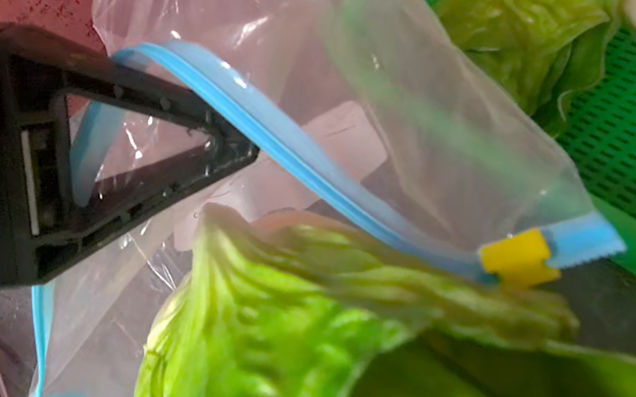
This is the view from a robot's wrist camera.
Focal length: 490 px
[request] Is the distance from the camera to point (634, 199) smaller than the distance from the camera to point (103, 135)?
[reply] No
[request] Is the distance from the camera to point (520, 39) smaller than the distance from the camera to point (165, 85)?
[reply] No
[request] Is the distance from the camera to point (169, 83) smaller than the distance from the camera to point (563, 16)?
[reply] Yes
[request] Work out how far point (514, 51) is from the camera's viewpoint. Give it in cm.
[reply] Around 32.2 cm
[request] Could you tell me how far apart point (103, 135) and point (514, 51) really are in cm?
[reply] Around 26.0 cm
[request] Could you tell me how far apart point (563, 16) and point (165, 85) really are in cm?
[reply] Around 26.5 cm
